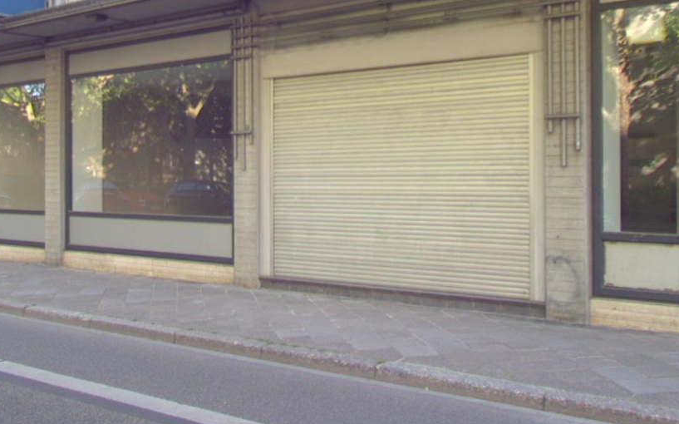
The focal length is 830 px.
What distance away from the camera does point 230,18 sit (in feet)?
34.6

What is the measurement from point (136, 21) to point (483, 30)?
199 inches

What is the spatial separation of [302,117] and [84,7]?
11.4 feet

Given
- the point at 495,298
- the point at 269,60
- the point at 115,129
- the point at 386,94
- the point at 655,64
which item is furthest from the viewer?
the point at 115,129

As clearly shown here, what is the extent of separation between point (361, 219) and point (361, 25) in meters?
2.17

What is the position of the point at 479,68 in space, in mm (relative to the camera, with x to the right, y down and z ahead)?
(1421, -1457, 8860)

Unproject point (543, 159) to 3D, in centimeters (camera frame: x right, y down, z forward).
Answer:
(198, -52, 852)

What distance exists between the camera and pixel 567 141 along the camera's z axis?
8268 mm

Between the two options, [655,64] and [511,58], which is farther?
[655,64]

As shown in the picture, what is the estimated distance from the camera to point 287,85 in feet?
33.5

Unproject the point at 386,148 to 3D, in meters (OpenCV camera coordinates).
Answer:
(0.50, -0.69, 9.44)

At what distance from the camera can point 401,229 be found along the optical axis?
940 cm

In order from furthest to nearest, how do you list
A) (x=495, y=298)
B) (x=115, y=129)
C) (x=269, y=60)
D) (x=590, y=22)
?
(x=115, y=129) > (x=269, y=60) > (x=495, y=298) > (x=590, y=22)

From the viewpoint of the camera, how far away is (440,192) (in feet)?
29.9

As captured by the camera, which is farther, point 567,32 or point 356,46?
point 356,46

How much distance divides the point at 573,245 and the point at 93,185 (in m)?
7.85

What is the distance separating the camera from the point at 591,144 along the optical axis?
8196 mm

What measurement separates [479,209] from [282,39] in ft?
10.1

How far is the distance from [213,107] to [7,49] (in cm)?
849

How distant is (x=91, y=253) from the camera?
1235 centimetres

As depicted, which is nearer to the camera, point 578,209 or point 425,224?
point 578,209

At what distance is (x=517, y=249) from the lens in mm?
8702

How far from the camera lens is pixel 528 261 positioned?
8.65 m
